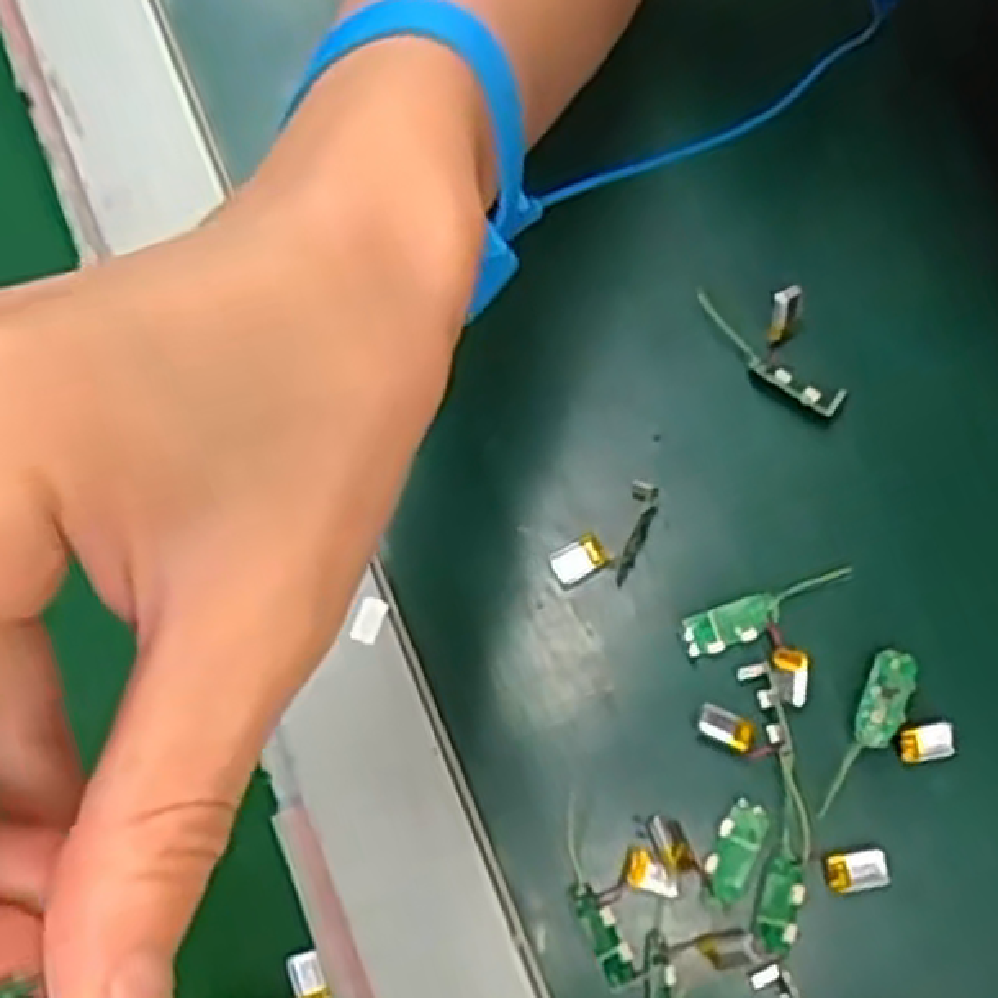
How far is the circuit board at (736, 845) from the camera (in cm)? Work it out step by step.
Opposite edges: (753, 801), (718, 901)
Physical size: about 2.8 cm
Size in the image = sqrt((753 - 718)^2 + (901 - 801)^2) = 106 px
Focal length: about 1260 px
Depth = focal length * physical size / size in the image = 1260 * 2.8 / 106 = 33.3 cm
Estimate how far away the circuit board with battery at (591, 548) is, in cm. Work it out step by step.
Opposite edges: (557, 582), (660, 492)
Physical size: about 3.9 cm
Size in the image = sqrt((660 - 557)^2 + (582 - 492)^2) = 137 px
Depth = focal length * physical size / size in the image = 1260 * 3.9 / 137 = 35.9 cm
